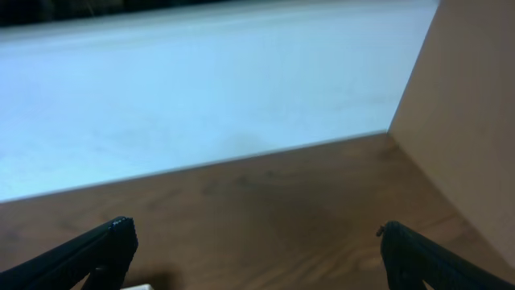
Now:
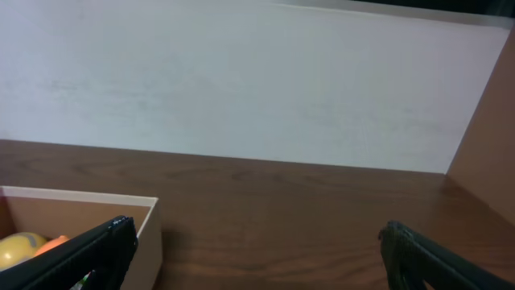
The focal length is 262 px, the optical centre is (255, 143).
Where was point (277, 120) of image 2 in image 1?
[229, 128]
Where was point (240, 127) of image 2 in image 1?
[197, 142]
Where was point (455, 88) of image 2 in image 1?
[391, 63]
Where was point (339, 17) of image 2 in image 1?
[267, 26]
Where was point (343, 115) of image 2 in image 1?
[290, 110]
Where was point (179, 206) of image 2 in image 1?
[165, 243]
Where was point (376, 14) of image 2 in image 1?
[305, 15]
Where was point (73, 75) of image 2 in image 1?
[12, 141]
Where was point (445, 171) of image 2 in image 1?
[386, 130]
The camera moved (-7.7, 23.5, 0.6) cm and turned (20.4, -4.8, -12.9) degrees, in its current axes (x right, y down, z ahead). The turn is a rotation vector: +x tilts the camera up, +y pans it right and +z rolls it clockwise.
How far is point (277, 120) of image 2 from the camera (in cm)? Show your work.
In image 1: (229, 128)
Lens distortion: small
Without the rotation = (229, 128) rotated by (-20.4, 4.8, 12.9) degrees = (244, 220)
Disparity in y = 220 - 120 = 100 px
Pixels from centre = 220 - 143 = 77 px
Depth = (focal length · move down - pixels from centre · move ahead) / disparity = (262 · 23.5 - 77 · 0.6) / 100 = (6157 - 46.2) / 100 = 6110.8 / 100 = 61.1 cm
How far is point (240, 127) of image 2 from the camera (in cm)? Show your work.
In image 1: (197, 142)
Lens distortion: small
Without the rotation = (197, 142) rotated by (-20.4, 4.8, 12.9) degrees = (208, 226)
Disparity in y = 226 - 127 = 99 px
Pixels from centre = 226 - 143 = 83 px
Depth = (focal length · move down - pixels from centre · move ahead) / disparity = (262 · 23.5 - 83 · 0.6) / 99 = (6157 - 49.8) / 99 = 6107.2 / 99 = 61.7 cm
